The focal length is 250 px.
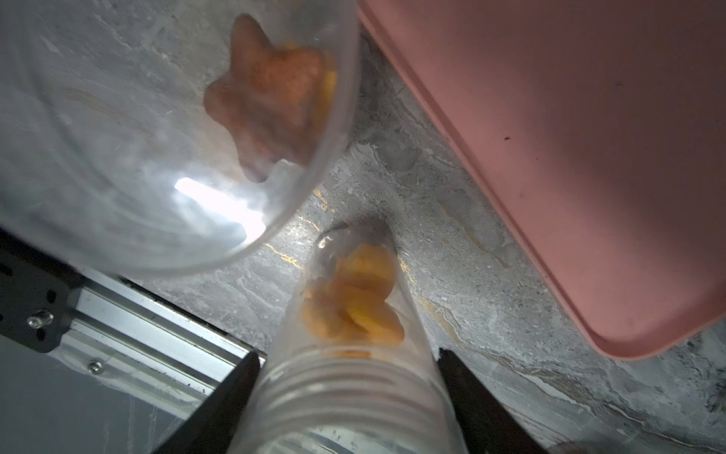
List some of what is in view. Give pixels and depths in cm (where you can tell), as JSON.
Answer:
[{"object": "cookies", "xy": [354, 306]}, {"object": "brown star", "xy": [268, 99], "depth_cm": 8.2}]

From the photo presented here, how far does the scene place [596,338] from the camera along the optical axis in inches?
7.02

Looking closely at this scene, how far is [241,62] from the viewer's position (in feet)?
0.268

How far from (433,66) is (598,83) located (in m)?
0.091

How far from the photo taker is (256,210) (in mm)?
168

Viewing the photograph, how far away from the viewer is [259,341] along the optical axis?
7.72 inches

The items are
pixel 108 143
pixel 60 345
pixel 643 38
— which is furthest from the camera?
pixel 60 345

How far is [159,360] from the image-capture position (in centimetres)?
20.0

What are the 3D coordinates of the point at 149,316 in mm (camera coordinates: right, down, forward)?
(-153, 66, 191)

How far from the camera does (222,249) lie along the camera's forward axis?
0.579ft

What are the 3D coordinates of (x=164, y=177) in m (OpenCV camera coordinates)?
(-0.122, -0.027, 0.164)

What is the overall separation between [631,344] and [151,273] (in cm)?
34.5

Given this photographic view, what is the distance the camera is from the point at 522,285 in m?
0.175

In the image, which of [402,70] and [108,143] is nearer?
[402,70]

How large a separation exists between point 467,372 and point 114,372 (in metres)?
0.265

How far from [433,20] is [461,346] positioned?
199 millimetres

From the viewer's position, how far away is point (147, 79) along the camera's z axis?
0.149 m

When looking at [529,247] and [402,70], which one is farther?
[529,247]
